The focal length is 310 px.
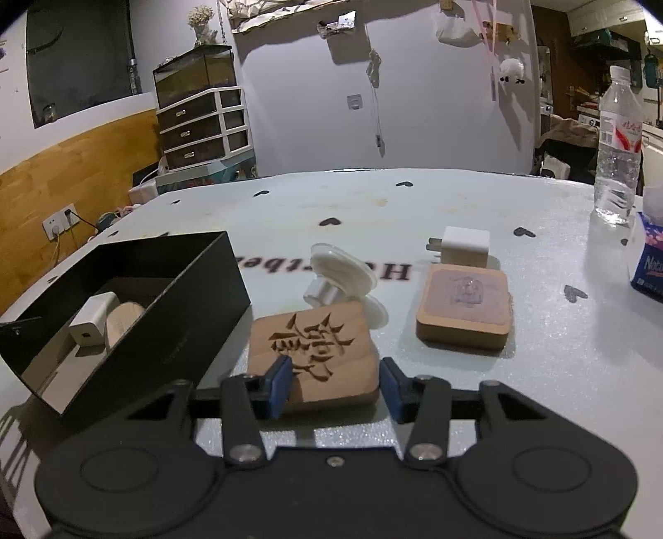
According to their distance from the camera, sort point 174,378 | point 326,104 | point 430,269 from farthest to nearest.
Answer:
point 326,104
point 430,269
point 174,378

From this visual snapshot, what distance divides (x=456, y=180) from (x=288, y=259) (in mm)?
316

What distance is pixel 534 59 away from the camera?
65.7cm

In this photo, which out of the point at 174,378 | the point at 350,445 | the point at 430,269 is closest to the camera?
the point at 350,445

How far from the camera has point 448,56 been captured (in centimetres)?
76.1

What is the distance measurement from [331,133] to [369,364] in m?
1.112

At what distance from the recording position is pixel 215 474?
0.155 feet

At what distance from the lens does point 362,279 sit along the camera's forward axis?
8.29 inches

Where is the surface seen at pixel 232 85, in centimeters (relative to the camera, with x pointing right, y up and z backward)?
(-42.1, 80.3, -98.3)

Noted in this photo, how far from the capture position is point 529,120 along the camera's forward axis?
0.791 m

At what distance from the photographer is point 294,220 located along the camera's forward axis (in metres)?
0.394

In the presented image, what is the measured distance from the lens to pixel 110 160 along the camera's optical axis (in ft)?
3.252

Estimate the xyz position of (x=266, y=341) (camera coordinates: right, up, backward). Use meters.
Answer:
(-0.038, -0.028, -0.157)

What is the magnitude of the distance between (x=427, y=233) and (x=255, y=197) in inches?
12.63

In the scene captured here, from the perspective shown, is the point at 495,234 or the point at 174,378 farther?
the point at 495,234

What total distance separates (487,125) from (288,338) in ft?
3.468

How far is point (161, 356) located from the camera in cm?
15.3

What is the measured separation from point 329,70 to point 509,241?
989 mm

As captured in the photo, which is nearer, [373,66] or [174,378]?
[174,378]

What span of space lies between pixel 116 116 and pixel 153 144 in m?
0.262

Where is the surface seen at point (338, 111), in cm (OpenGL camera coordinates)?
(-0.2, 64.5, -100.5)

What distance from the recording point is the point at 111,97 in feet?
3.106

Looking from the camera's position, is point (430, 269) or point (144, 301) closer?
point (430, 269)
